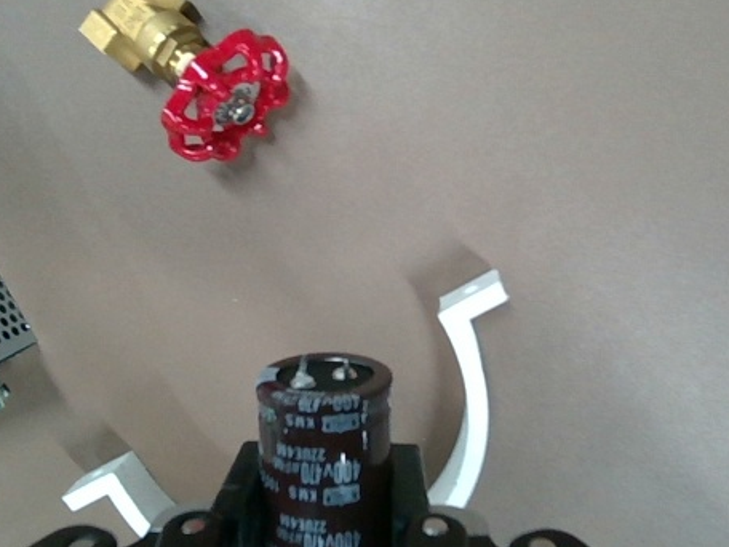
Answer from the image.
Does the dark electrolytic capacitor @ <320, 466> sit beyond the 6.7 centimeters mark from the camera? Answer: Yes.
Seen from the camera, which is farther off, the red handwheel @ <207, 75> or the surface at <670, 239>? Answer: Probably the surface at <670, 239>.
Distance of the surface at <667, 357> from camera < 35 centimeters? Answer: Yes.
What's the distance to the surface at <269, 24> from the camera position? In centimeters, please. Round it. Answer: Somewhere near 24 centimeters.
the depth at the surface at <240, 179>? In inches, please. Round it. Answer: 10 inches, roughly.
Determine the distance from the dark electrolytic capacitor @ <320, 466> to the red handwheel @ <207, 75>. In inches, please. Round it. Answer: That's roughly 5 inches.
